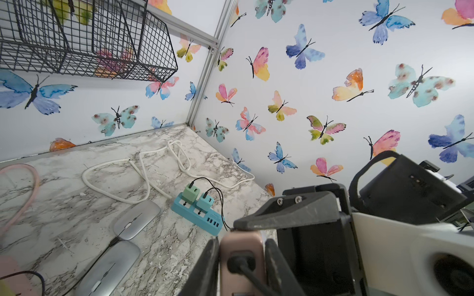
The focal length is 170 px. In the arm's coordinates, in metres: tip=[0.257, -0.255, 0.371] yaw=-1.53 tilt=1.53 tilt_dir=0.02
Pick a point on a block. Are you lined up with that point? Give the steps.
Block: pixel (241, 238)
Spot straight below the gripper: below the image
Error right in the image ≈ -0.004 m
Error up in the image ≈ -0.004 m
Image right, in the arm's axes = (cos(yaw), sin(yaw)) = (cos(-1.53), sin(-1.53)) = (0.041, -0.999)
Image up, in the arm's axes = (-sin(yaw), cos(yaw)) = (0.999, 0.041)
Move = error right * image right + error up * image up = -0.004 * (0.041, -0.999) + (-0.004) * (0.999, 0.041) = (-0.004, 0.004) m
Target = tip + move = (0.257, -0.255) + (-0.004, 0.004) = (0.253, -0.251) m
Distance to move = sqrt((-0.004)^2 + 0.004^2) = 0.006 m
Lined up (within 0.02 m)? 0.006 < 0.02, so yes
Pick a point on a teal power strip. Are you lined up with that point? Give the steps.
Teal power strip: pixel (198, 215)
Spot straight below the gripper: below the image
Error right in the image ≈ 0.029 m
Error up in the image ≈ 0.277 m
Image right, in the arm's axes = (cos(yaw), sin(yaw)) = (cos(-1.53), sin(-1.53)) = (0.041, -0.999)
Image up, in the arm's axes = (-sin(yaw), cos(yaw)) = (0.999, 0.041)
Move = error right * image right + error up * image up = 0.029 * (0.041, -0.999) + 0.277 * (0.999, 0.041) = (0.278, -0.018) m
Target = tip + move = (0.257, -0.255) + (0.278, -0.018) = (0.535, -0.273) m
Distance to move = sqrt(0.278^2 + (-0.018)^2) = 0.279 m
Lined up (within 0.02 m)? 0.279 >= 0.02, so no
